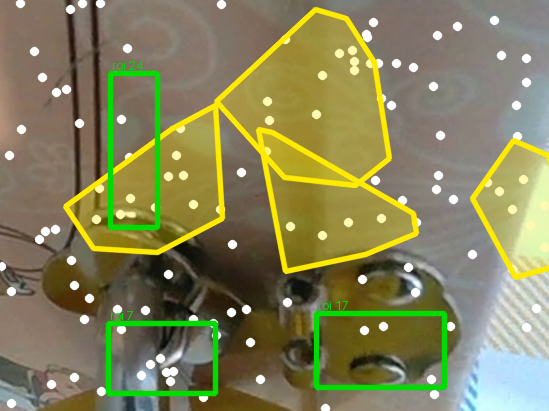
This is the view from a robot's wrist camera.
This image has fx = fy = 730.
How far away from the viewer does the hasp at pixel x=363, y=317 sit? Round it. 7 cm.
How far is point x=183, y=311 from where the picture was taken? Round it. 7 cm.
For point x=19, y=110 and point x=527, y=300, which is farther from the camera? Point x=527, y=300.
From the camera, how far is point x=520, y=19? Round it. 5 cm.
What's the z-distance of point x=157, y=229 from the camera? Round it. 7 cm.
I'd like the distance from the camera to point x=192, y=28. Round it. 5 cm.
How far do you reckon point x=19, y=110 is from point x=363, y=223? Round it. 3 cm.
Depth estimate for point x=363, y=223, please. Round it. 6 cm.
